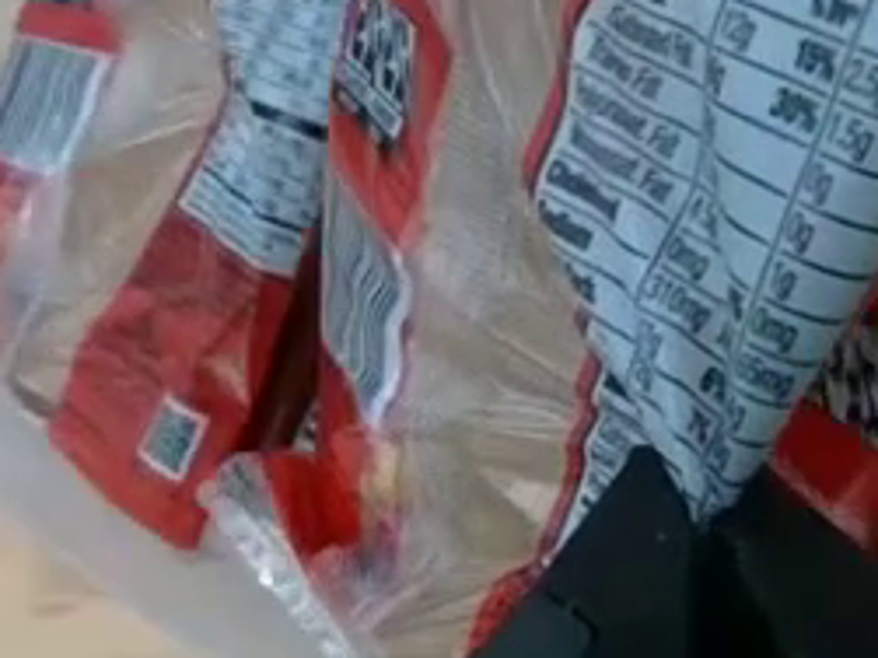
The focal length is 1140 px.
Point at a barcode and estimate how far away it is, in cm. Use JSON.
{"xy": [50, 71], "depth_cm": 20.6}
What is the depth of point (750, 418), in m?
0.091
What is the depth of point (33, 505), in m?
0.218
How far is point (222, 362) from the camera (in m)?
0.184
